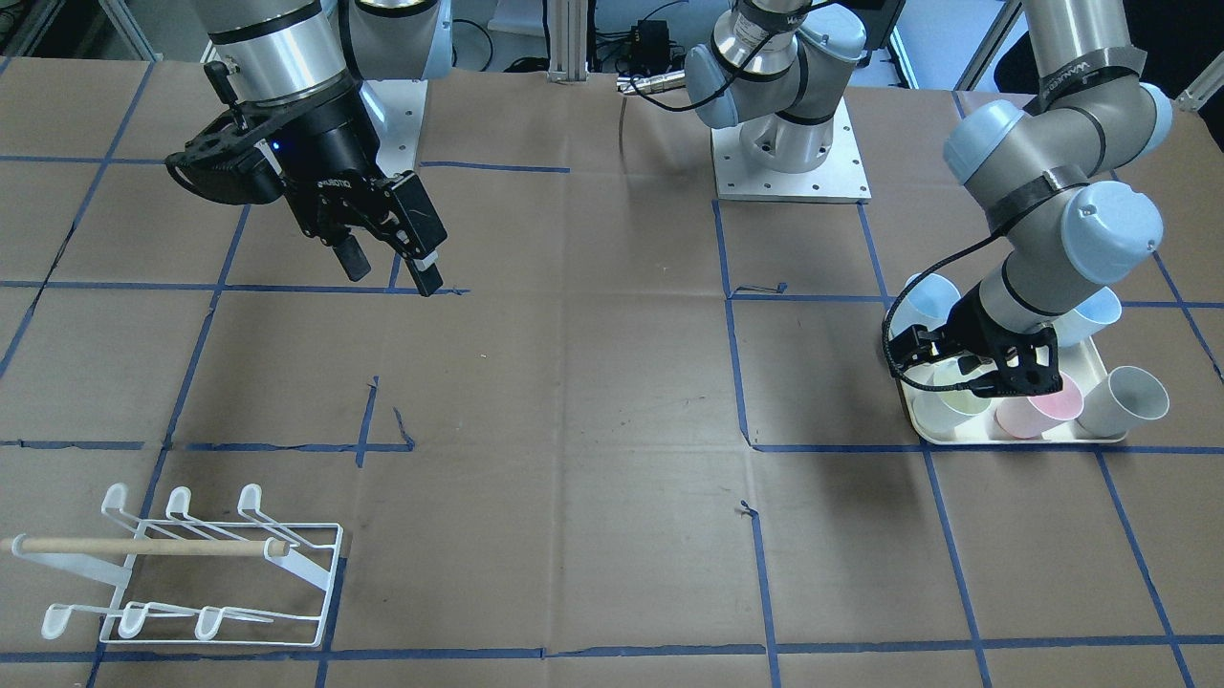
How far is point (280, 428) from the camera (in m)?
0.848
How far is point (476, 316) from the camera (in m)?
0.946
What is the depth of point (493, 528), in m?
0.798
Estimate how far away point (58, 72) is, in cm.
115.4
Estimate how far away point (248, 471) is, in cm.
82.2
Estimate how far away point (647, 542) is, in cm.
80.0
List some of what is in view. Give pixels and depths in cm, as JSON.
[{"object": "white wire cup rack", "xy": [250, 580], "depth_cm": 75.7}, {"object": "cream plastic tray", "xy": [1074, 436], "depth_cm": 89.2}, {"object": "grey cup", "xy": [1128, 397], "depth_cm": 88.2}]
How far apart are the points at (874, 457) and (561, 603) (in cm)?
43.9
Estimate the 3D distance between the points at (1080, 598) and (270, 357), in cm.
106.1
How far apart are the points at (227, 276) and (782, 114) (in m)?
0.862
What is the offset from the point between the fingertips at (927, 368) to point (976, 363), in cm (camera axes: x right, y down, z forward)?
4.8, -0.7, -2.5
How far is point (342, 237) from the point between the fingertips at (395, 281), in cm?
6.0
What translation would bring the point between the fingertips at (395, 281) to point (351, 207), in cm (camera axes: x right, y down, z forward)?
-0.9, -4.9, -7.6
